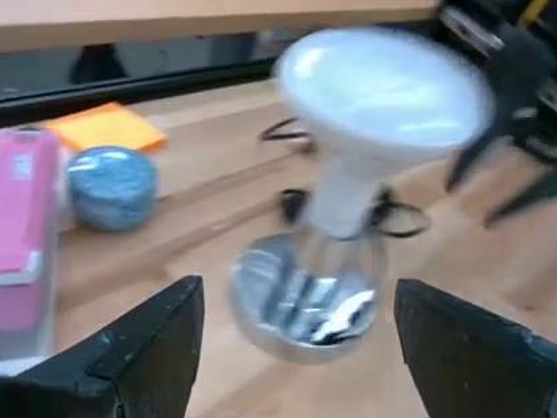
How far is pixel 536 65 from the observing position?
24.8cm

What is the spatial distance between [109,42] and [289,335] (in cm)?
36.4

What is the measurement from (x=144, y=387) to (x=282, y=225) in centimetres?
30.9

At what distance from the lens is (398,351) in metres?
0.315

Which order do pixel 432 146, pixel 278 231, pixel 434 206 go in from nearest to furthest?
pixel 432 146 → pixel 278 231 → pixel 434 206

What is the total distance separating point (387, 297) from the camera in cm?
35.6

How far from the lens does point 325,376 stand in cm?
27.0

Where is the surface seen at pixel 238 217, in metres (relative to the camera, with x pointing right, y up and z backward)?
(-0.034, -0.007, -0.358)

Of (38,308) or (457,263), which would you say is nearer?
(38,308)

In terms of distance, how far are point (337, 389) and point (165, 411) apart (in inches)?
8.24

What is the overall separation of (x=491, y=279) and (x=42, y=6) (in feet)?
1.639

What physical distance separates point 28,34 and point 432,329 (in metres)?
0.415

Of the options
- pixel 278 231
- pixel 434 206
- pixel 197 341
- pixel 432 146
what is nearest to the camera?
pixel 197 341

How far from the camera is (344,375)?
277 mm

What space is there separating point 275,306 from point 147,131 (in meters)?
0.204

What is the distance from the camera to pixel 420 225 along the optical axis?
46.7 cm

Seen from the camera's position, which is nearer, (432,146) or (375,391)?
(432,146)

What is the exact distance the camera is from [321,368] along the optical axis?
273 millimetres

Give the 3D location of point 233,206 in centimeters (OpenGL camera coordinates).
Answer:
(-3.8, 0.1, -36.8)

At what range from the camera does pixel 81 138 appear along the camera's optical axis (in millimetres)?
332

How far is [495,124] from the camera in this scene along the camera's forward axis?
246 mm

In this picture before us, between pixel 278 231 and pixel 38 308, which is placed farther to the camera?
pixel 278 231

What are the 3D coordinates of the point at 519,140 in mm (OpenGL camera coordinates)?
(142, 40, -268)
